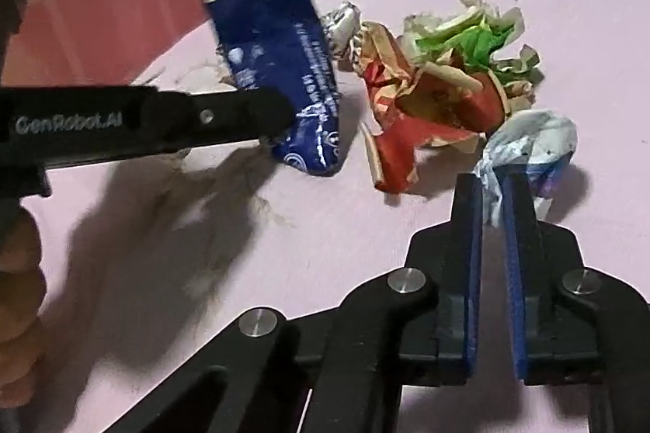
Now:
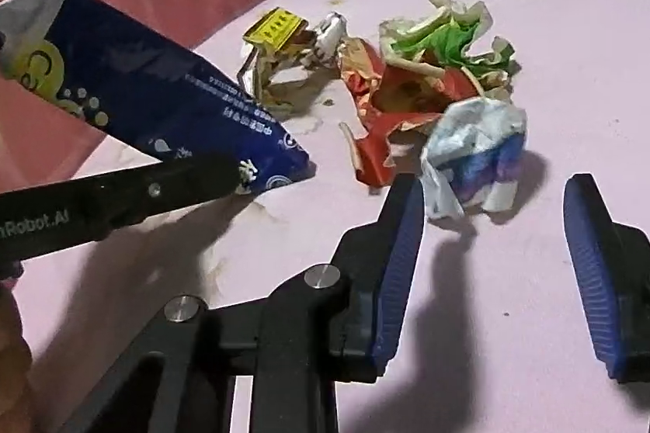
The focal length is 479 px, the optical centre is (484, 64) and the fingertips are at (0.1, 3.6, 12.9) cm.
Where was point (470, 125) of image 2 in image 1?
[529, 136]
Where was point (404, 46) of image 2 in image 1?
[431, 44]
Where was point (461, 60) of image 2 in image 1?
[489, 66]
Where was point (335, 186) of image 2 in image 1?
[346, 190]
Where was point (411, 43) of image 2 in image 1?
[438, 42]
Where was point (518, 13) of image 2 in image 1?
[544, 19]
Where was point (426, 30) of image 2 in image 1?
[455, 30]
